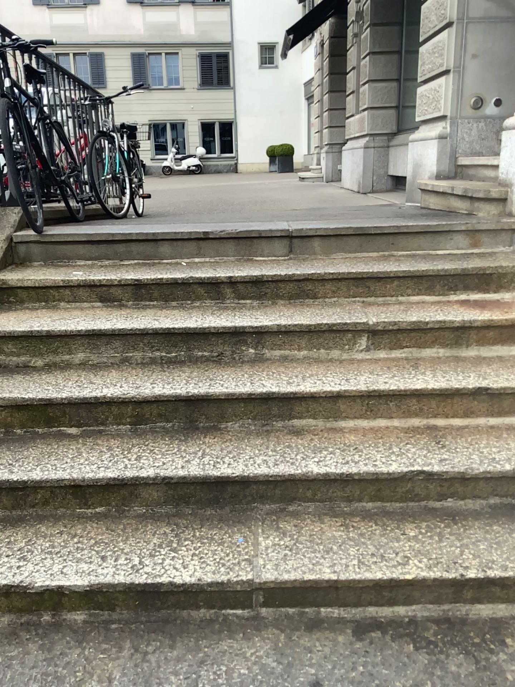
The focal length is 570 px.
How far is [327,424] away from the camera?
229 centimetres

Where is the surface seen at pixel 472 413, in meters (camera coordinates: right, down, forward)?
(0.86, 0.31, 2.28)

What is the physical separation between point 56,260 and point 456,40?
3.33m

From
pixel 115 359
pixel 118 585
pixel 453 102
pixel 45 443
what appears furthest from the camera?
pixel 453 102

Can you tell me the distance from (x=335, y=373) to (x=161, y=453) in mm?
791

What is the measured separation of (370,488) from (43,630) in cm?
119

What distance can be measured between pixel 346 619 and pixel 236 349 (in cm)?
124

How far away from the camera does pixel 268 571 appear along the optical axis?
179 cm

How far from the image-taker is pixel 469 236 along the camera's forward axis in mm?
3102

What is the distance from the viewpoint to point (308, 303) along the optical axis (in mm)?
2816

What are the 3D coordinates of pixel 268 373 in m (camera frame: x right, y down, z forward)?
(0.05, 0.16, 2.43)

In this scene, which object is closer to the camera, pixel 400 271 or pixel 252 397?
pixel 252 397

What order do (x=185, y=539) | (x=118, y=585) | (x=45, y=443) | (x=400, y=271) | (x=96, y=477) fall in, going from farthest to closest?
(x=400, y=271)
(x=45, y=443)
(x=96, y=477)
(x=185, y=539)
(x=118, y=585)

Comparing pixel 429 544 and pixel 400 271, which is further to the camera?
pixel 400 271

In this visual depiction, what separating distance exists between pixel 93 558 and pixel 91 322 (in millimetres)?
1168

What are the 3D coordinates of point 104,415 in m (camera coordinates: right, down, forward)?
(-0.64, 0.34, 2.39)

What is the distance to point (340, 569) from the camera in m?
1.78

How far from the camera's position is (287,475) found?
2.08 metres

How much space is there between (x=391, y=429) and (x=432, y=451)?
0.18m

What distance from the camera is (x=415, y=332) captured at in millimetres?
2674

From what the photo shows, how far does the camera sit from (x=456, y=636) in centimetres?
172

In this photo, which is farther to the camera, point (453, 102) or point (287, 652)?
point (453, 102)

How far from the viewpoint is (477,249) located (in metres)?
2.98
